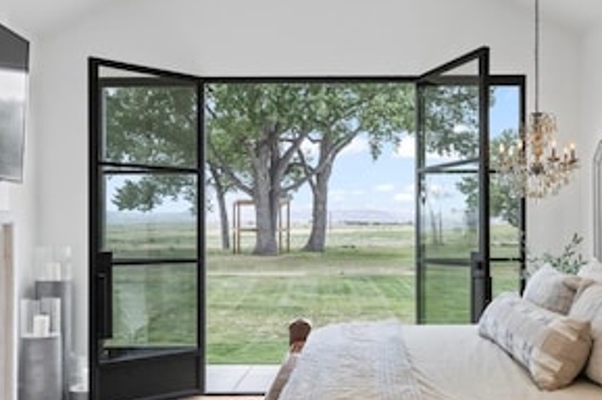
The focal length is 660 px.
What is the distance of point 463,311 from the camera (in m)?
4.35

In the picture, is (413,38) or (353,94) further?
(353,94)

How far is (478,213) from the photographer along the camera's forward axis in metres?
4.22

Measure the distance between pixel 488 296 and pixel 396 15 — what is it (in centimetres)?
219

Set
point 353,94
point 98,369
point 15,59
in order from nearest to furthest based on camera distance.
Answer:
1. point 15,59
2. point 98,369
3. point 353,94

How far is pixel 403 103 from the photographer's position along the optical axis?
7878mm

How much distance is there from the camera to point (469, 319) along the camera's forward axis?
168 inches

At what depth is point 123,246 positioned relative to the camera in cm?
466

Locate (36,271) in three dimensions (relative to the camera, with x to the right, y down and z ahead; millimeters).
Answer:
(-1900, 531, 4863)

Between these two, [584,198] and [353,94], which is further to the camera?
[353,94]

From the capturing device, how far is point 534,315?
2.34m

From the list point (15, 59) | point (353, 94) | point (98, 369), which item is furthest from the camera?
point (353, 94)

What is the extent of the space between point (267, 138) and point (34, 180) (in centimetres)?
373

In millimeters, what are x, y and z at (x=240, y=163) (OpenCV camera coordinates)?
(-736, -443, 8367)

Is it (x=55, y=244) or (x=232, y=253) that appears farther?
(x=232, y=253)

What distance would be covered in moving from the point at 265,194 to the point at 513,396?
6.67m

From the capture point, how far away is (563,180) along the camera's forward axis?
3879 mm

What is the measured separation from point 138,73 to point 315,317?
12.6 feet

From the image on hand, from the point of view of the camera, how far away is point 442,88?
4.62 metres

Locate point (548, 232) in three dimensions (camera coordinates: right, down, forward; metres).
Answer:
(1.84, 0.24, 4.71)

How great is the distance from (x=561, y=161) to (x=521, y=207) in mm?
900

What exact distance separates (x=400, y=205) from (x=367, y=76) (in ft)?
11.1

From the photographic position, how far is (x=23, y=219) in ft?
15.7
